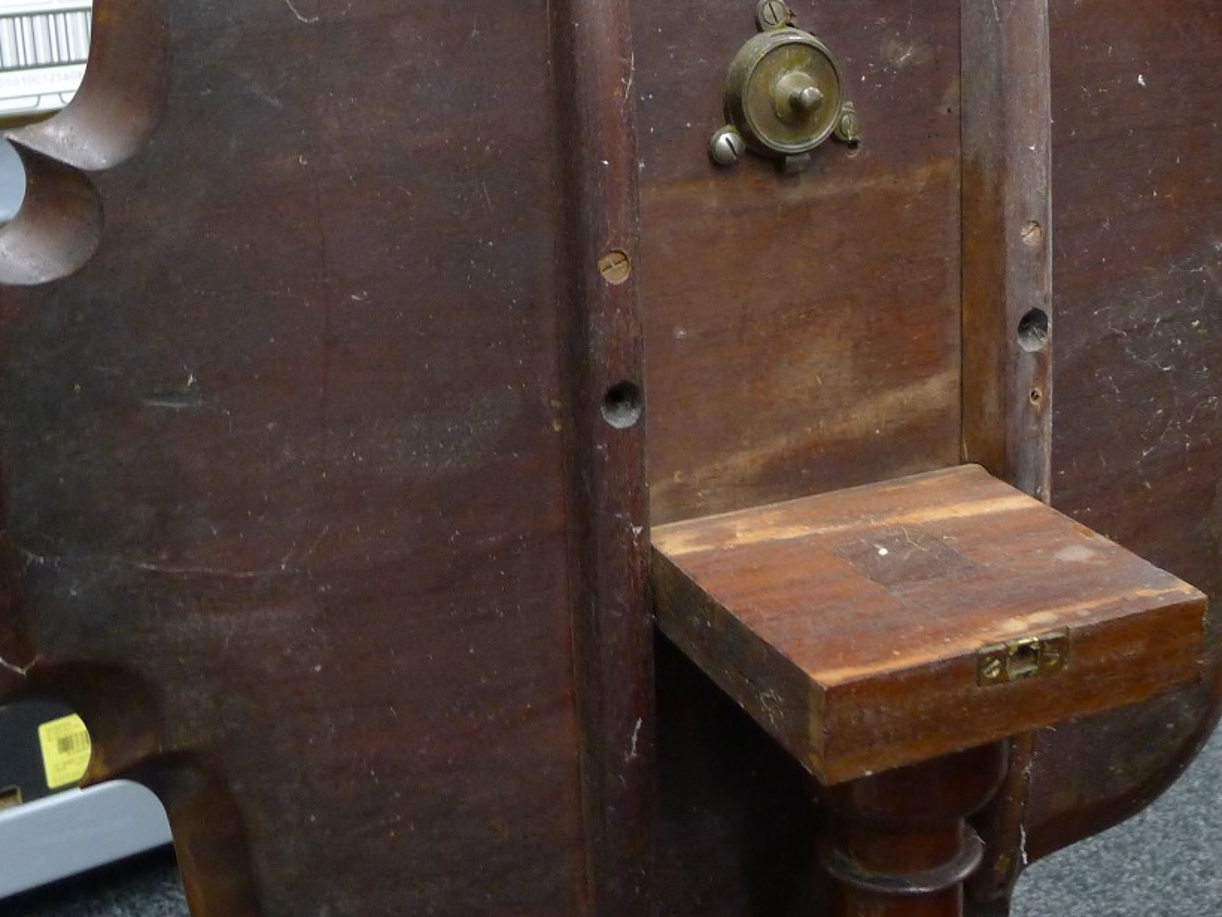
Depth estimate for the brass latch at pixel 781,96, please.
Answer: 1160 mm
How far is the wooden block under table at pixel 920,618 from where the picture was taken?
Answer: 1106 mm
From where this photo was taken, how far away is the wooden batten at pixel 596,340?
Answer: 1136 mm
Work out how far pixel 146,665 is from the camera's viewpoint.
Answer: 1121 mm
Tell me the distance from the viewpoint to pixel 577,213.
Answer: 1132 mm
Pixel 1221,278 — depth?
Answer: 1282 mm
